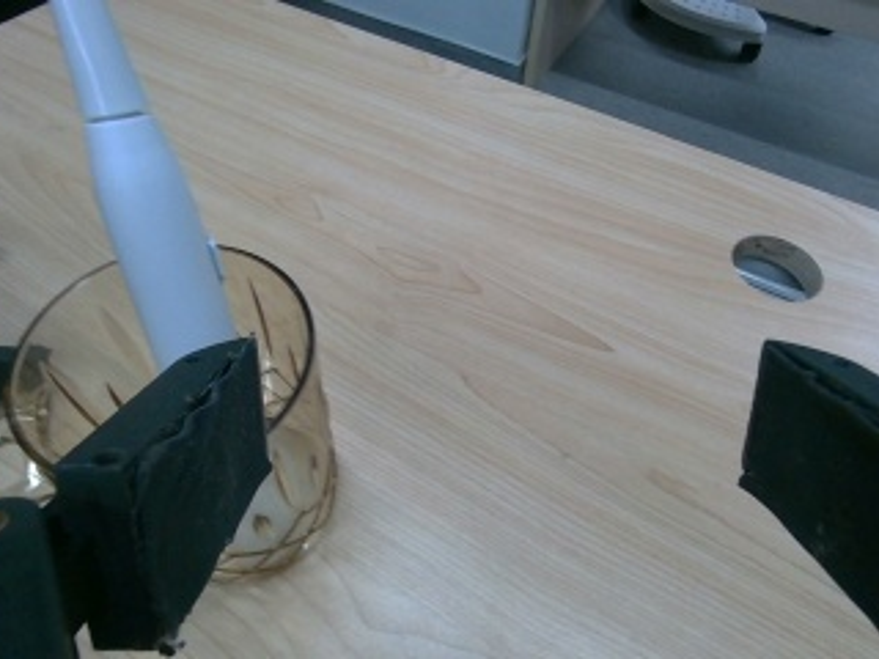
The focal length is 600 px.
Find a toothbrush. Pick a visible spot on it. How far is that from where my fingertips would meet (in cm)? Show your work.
Where the fingertips would meet: at (499, 364), depth ~ 11.2 cm
Toothbrush: at (149, 207), depth ~ 14.7 cm
Forward = object depth - fingertip depth = 14.7 - 11.2 = 3.5 cm
Right of the fingertips ~ -8.4 cm
Down from the fingertips ~ -3.7 cm
Distance = sqrt(forward**2 + right**2 + down**2) = sqrt(3.5**2 + (-8.4)**2 + (-3.7)**2) = 9.8 cm
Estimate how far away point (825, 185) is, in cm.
127.5
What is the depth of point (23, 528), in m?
0.058
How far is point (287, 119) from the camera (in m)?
0.381
